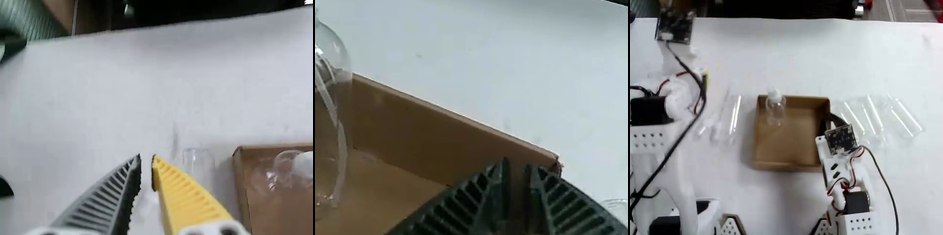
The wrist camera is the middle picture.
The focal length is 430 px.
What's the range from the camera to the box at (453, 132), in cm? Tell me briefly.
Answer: Maybe 21.2 cm.
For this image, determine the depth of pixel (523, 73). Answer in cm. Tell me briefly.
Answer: Somewhere near 33.3 cm.
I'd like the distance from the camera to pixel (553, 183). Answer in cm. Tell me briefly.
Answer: 12.4 cm.
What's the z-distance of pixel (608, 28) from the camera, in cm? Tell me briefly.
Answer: The depth is 40.3 cm.
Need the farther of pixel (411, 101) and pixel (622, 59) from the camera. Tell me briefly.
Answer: Looks like pixel (622, 59).
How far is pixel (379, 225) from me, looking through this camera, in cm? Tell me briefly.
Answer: Around 22.8 cm.
